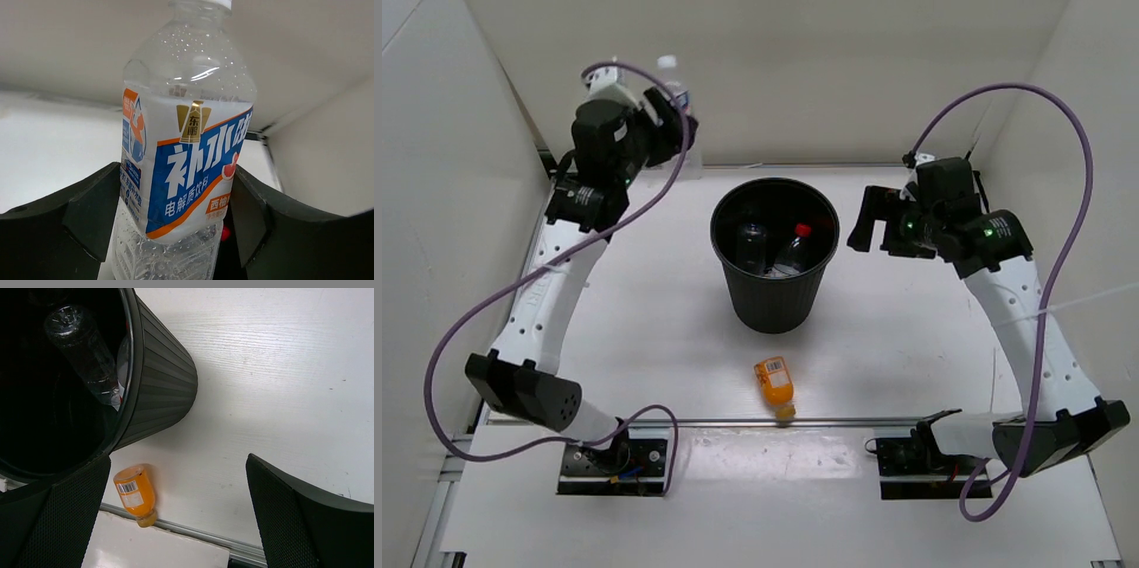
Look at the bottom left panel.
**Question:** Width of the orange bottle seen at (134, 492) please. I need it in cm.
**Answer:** 6.6

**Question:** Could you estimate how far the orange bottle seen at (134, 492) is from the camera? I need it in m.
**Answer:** 0.422

